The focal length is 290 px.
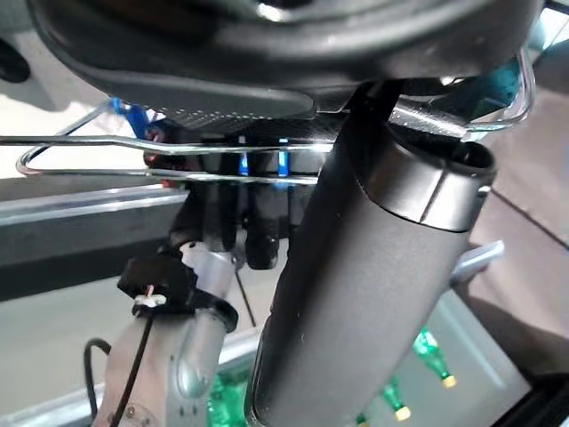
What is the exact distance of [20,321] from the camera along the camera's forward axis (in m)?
0.729

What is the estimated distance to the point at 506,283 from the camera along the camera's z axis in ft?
3.997

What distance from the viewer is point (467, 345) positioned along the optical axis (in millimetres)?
1041

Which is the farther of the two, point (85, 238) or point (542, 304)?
point (542, 304)

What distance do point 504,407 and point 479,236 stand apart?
2.109 ft

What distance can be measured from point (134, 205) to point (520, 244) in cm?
137.9

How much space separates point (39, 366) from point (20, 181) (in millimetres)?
442

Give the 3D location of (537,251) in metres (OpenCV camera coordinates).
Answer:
(0.939, 0.151, 1.110)

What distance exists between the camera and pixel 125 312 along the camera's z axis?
807 mm

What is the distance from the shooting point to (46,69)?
1.954 ft

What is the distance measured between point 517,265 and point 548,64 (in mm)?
742

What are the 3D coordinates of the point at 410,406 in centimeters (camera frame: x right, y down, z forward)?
(34.9, 57.7, 86.3)

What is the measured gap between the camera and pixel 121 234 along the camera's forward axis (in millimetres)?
776

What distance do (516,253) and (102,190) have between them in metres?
1.464

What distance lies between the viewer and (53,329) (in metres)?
0.738

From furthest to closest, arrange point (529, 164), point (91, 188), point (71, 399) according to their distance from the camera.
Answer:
point (529, 164) → point (91, 188) → point (71, 399)

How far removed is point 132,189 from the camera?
0.741 m

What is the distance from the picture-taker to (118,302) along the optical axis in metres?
0.819

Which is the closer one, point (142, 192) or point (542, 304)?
point (142, 192)

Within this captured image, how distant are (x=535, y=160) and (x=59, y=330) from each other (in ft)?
5.102

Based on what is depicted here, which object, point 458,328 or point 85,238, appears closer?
point 85,238

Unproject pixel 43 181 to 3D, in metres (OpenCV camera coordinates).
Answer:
(-0.616, -0.074, 0.714)

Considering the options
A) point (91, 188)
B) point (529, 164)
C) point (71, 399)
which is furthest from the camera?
point (529, 164)
